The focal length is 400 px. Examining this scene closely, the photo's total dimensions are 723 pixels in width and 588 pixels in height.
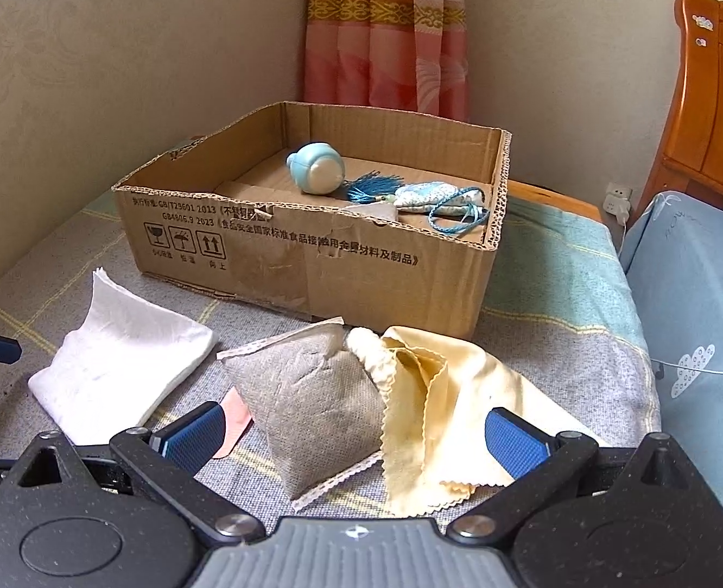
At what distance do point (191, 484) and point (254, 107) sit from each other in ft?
2.499

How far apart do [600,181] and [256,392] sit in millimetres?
1275

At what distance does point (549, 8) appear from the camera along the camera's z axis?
32.88 inches

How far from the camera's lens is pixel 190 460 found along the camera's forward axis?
0.320ft

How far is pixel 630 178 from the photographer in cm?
103.8

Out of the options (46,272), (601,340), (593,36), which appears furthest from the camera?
(593,36)

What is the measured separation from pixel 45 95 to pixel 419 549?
494mm

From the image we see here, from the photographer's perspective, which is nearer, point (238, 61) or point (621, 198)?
point (238, 61)

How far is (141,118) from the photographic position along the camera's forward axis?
447mm

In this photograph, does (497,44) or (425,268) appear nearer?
(425,268)

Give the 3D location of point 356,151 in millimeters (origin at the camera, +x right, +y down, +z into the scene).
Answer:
(-5, -159, 433)

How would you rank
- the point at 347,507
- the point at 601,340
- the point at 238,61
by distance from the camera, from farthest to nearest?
the point at 238,61
the point at 601,340
the point at 347,507

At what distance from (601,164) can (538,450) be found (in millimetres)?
1270

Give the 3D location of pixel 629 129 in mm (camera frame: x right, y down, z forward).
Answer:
(805, -505, 948)

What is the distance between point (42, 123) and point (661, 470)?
0.526 metres

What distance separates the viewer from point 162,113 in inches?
18.89

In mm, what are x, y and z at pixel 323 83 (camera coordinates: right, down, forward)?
(-81, -461, 802)

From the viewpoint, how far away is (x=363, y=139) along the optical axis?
16.61 inches

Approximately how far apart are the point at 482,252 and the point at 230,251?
149mm

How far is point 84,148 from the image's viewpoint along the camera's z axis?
1.224 feet

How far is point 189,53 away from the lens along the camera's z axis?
0.483 m

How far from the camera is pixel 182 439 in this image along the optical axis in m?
0.095

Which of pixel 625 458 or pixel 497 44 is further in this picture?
pixel 497 44
